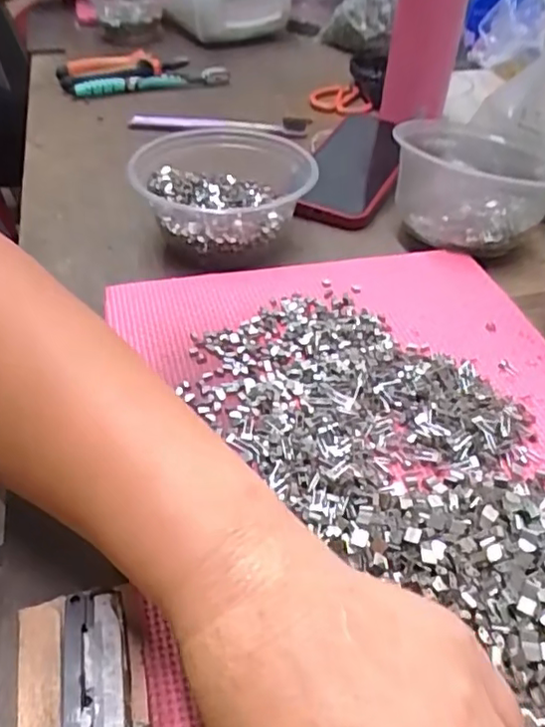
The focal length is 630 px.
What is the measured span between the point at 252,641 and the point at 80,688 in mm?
86

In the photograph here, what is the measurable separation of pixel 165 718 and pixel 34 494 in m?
0.10

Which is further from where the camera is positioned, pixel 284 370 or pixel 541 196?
pixel 541 196

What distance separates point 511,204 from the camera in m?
0.50

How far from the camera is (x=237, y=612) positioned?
0.18 metres

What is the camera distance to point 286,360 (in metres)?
0.37

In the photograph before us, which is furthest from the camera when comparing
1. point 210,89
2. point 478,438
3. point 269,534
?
point 210,89

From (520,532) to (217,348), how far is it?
0.646 feet

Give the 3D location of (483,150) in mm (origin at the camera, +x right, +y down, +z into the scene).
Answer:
(173, -174, 533)

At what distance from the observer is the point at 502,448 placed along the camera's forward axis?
326mm

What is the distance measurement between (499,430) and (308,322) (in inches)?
5.18

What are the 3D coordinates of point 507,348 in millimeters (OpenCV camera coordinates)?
(146, -9, 395)

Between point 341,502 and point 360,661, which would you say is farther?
point 341,502

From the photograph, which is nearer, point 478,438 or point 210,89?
point 478,438

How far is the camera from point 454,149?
1.890 ft

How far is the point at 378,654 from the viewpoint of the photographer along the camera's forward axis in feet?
0.56

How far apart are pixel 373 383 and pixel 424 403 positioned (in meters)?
0.03

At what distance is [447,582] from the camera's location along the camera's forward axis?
24.4 cm

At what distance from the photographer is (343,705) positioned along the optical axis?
0.526 feet

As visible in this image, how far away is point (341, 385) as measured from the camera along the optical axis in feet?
1.17

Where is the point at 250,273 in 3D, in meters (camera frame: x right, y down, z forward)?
(-0.016, -0.064, 0.453)

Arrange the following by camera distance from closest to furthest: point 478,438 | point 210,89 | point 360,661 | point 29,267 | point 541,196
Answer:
point 360,661
point 29,267
point 478,438
point 541,196
point 210,89

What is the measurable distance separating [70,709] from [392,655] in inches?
4.59
